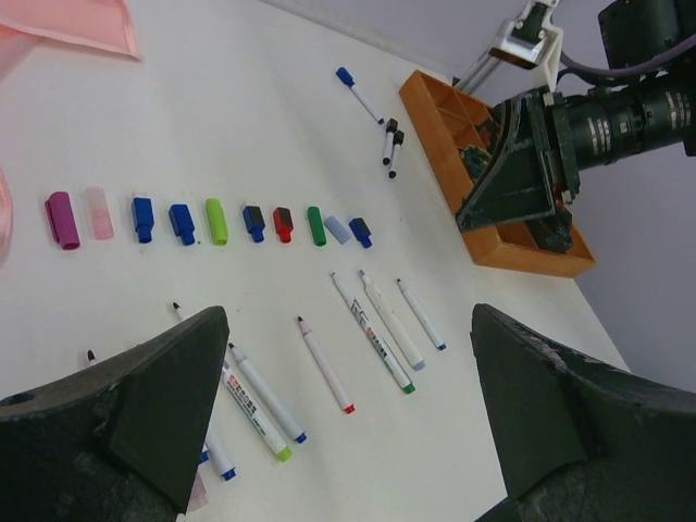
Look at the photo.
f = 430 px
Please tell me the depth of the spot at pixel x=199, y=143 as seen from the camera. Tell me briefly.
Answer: It's roughly 0.40 metres from the lens.
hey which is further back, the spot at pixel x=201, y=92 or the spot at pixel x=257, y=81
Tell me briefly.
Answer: The spot at pixel x=257, y=81 is further.
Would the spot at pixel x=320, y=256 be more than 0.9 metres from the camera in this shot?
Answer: no
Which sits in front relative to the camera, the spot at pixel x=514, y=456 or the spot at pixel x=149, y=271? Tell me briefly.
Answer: The spot at pixel x=514, y=456 is closest.
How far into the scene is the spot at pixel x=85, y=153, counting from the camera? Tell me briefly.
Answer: I'd say 0.33 metres.
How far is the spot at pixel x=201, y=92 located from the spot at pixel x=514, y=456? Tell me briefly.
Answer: Roughly 0.45 metres.
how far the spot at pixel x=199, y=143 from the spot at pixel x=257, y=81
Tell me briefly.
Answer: approx 0.15 metres
